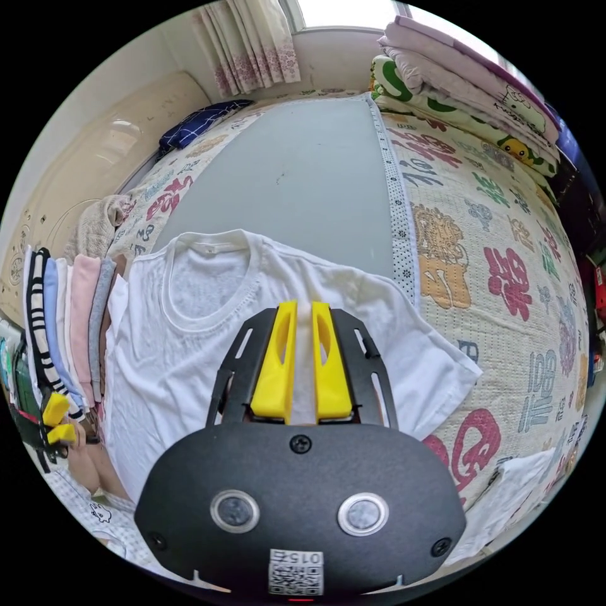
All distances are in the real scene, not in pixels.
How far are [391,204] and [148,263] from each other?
1.668ft

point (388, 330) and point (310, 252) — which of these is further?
point (310, 252)

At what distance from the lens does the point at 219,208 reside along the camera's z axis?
0.32 metres

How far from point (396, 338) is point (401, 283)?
0.07 m

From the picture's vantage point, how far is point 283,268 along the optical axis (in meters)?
0.22

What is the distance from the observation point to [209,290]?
0.25 meters

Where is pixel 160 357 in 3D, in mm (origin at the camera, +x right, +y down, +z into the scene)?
(-231, 82, 232)

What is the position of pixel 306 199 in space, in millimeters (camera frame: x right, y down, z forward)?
(10, -187, 276)

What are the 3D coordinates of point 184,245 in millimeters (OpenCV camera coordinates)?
(-221, -117, 282)

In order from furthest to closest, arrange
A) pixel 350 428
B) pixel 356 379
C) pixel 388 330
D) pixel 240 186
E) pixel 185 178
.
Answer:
pixel 185 178
pixel 240 186
pixel 388 330
pixel 356 379
pixel 350 428

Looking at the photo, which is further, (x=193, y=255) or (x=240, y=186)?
(x=240, y=186)

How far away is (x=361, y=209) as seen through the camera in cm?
25.3

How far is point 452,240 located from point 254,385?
1.130 ft

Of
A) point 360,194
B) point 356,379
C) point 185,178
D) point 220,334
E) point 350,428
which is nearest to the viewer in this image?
point 350,428

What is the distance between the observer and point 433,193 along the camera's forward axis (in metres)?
0.25

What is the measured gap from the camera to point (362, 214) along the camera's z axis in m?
0.25

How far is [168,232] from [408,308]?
50.8 centimetres

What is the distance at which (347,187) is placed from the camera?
272 millimetres

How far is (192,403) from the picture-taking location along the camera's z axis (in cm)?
20.4

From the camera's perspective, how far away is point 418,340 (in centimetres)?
19.0

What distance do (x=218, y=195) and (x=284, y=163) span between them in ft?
0.55

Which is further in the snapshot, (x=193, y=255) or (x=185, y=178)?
(x=185, y=178)

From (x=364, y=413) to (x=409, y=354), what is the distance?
17.0 cm
